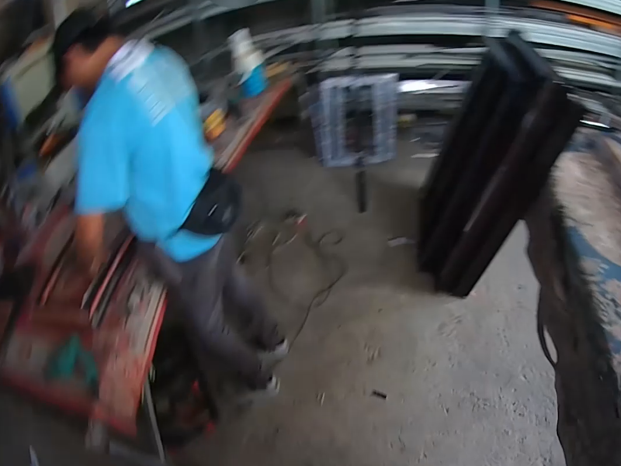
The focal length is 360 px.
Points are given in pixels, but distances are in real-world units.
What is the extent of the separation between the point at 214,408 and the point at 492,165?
1535 mm

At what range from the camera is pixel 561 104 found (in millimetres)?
887

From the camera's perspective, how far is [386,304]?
163.2 centimetres

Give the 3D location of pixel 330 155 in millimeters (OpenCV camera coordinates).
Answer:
(130, -575, 2673)

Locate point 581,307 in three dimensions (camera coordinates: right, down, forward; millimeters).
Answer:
(680, 189, 716)

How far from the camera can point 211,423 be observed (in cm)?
140.4

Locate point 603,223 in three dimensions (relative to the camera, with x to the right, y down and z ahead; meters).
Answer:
(0.890, -0.050, 0.847)

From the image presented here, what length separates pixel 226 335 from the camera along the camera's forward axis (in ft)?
4.227

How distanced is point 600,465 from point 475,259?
1031 millimetres

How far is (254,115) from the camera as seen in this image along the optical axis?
66.98 inches

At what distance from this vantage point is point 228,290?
1245 mm

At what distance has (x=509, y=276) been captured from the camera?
1599mm

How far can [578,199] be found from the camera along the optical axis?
3.049 ft

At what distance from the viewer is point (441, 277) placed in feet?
5.209
